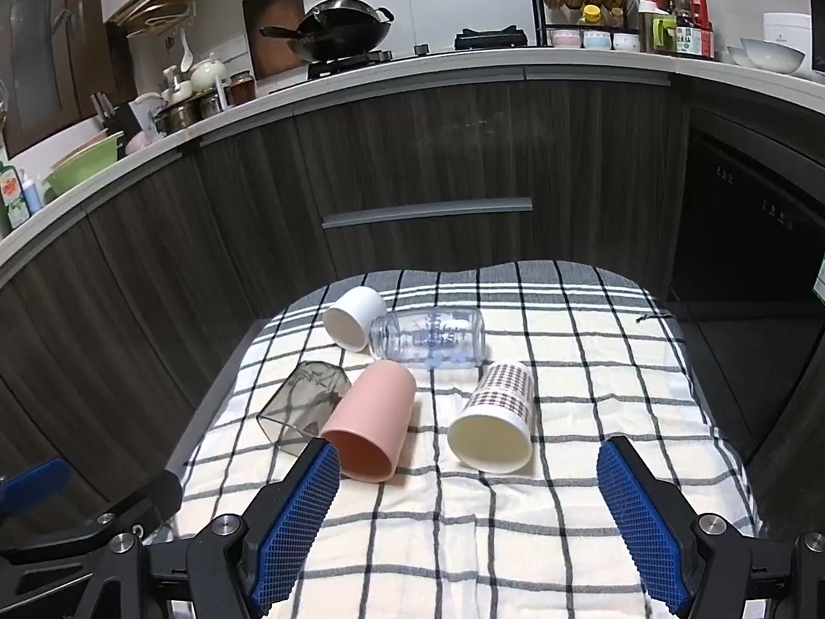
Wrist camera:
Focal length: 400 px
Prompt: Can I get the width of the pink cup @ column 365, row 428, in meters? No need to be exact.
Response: It measures about 0.07 m.

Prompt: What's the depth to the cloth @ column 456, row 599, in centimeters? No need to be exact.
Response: About 26 cm from the camera.

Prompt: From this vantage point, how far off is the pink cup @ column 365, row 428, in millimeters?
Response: I'd estimate 316 mm.

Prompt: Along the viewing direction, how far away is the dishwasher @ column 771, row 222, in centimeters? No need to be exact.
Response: It's 51 cm away.

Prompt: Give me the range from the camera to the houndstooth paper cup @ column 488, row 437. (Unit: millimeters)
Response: I'd say 324 mm.

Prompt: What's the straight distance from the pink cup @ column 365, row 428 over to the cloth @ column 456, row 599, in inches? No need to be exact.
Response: That's roughly 6 in.

